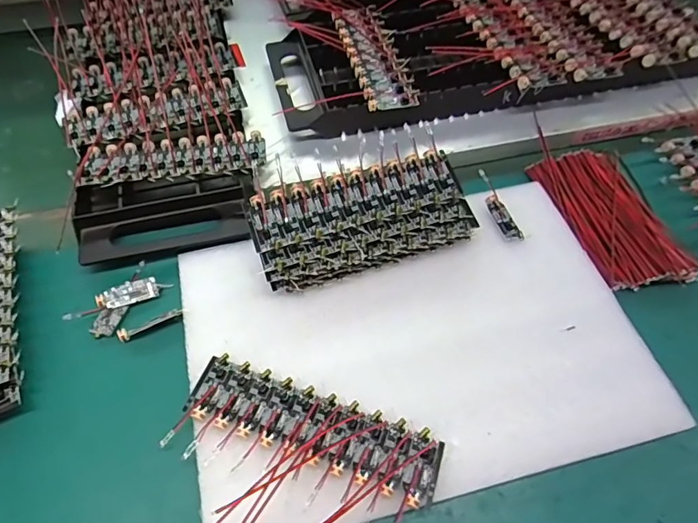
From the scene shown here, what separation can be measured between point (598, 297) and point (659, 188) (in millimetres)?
147

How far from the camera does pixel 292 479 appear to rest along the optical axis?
28.8cm

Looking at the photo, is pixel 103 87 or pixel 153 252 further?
pixel 103 87

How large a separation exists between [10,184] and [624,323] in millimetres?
558

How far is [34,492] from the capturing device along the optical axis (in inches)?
11.93

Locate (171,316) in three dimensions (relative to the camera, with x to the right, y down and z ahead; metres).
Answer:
(-0.133, 0.041, 0.358)

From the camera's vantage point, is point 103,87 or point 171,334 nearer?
point 171,334

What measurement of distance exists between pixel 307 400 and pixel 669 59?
0.46 m

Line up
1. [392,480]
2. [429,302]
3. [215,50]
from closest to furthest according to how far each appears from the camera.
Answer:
[392,480] < [429,302] < [215,50]

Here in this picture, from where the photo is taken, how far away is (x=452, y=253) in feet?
1.27

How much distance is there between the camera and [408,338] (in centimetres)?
35.1

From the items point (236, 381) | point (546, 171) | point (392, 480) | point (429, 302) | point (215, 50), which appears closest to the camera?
point (392, 480)

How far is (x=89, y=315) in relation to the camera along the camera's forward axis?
0.36 meters

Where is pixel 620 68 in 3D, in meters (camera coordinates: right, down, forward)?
(0.249, -0.177, 0.454)

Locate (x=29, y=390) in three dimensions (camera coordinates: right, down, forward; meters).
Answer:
(-0.224, 0.090, 0.332)

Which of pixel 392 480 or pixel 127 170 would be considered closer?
pixel 392 480

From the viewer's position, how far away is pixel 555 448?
317 mm

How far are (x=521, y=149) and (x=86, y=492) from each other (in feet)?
1.45

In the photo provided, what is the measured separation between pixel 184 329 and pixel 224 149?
16.0cm

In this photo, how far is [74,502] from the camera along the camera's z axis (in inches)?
11.89

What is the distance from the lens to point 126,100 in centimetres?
45.3

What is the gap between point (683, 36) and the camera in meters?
0.49

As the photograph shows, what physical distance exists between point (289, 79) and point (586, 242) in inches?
12.89
